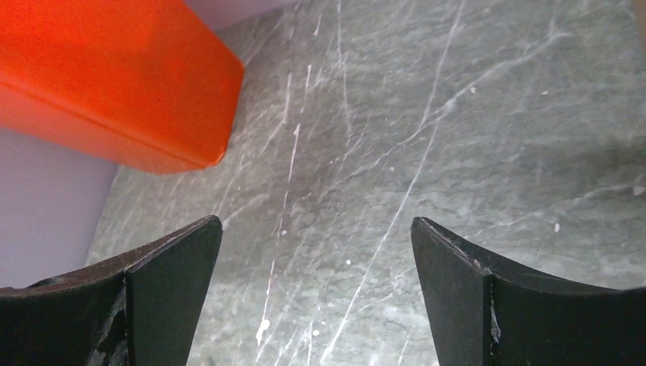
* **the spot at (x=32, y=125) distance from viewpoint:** 45.6 centimetres.
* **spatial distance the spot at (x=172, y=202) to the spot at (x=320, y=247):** 34.2 centimetres.
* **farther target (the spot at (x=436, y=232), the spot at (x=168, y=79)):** The spot at (x=168, y=79).
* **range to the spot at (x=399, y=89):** 46.4 centimetres.
